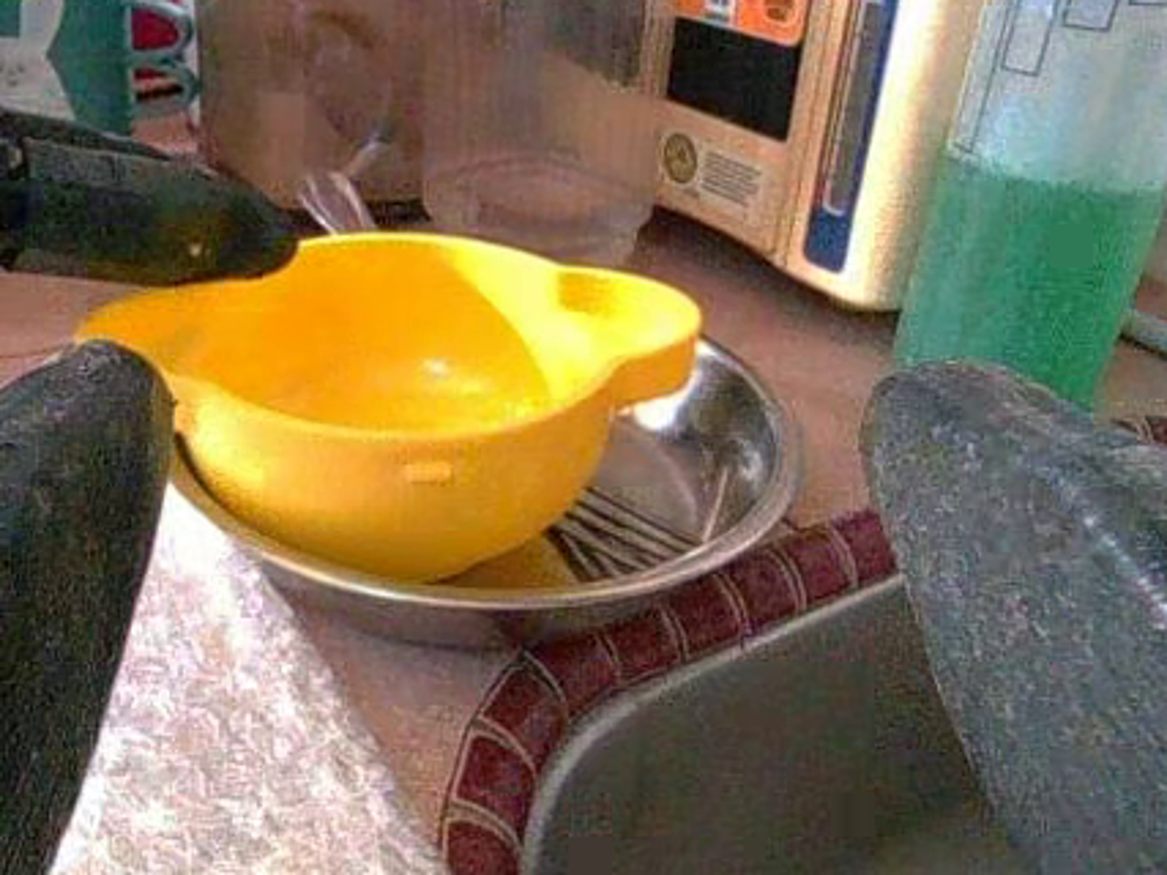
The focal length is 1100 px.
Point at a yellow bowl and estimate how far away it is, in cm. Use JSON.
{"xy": [397, 403], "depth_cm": 29.7}
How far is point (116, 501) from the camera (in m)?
0.084
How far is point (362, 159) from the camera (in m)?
0.451
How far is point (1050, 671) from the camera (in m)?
0.073
